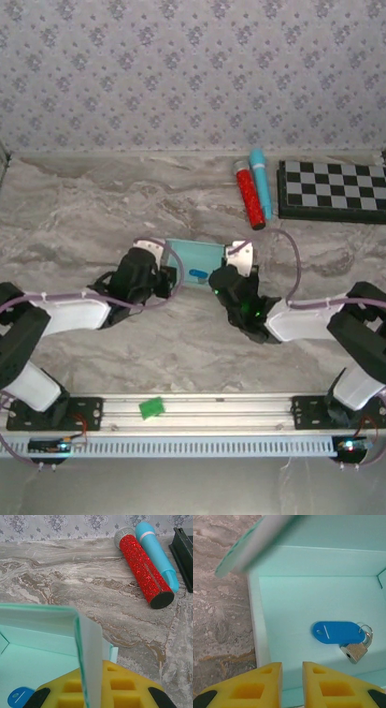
the blue key tag at [336, 632] lateral displacement: right: 3.9cm
the small padlock at [354, 652] left-right offset: right: 5.4cm
fingertip plane to the small padlock at [354, 652]: 5.7cm
